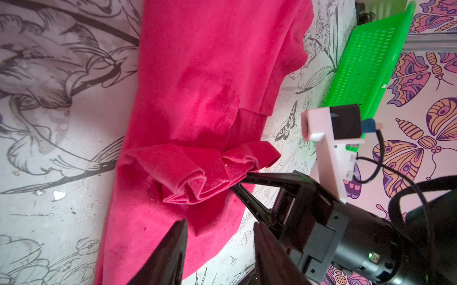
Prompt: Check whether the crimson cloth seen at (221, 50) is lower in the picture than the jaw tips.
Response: no

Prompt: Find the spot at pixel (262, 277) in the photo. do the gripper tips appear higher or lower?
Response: higher

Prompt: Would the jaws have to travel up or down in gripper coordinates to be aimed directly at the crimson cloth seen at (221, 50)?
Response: up

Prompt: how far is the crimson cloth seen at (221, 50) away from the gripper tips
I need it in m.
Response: 0.128 meters

